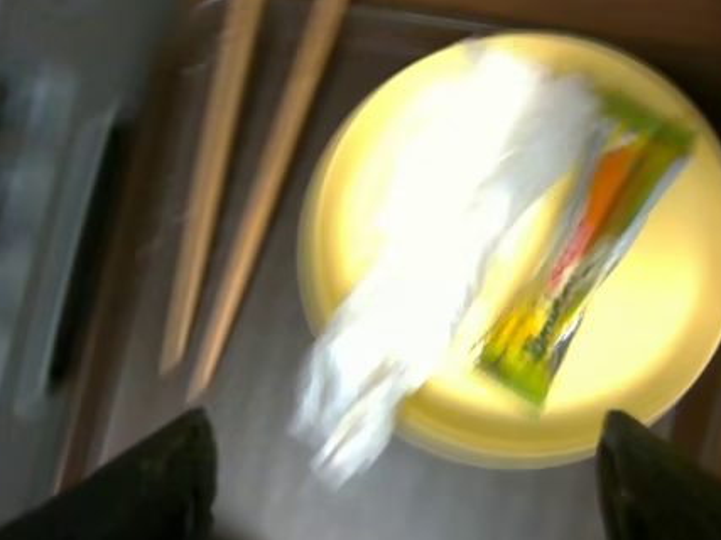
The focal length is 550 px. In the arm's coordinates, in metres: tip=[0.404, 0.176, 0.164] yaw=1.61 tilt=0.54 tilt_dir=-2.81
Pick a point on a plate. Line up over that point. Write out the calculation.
Plate: pixel (654, 324)
Where the gripper would land: (463, 362)
Offset right in the picture ~ 0.085 m
Offset up in the picture ~ 0.019 m
Picture right, in the arm's axes = (cos(yaw), sin(yaw)) = (cos(1.61), sin(1.61)) = (-0.039, 0.999)
Picture up, in the arm's axes = (-sin(yaw), cos(yaw)) = (-0.999, -0.039)
Move = offset right * picture right + offset up * picture up = 0.085 * (-0.039, 0.999) + 0.019 * (-0.999, -0.039) = (-0.022, 0.084) m
New position = tip + move = (0.404, 0.176) + (-0.022, 0.084) = (0.382, 0.260) m
Length of the move = sqrt((-0.022)**2 + 0.084**2) = 0.087 m
Already lined up (within 0.02 m)? 0.087 >= 0.02, so no
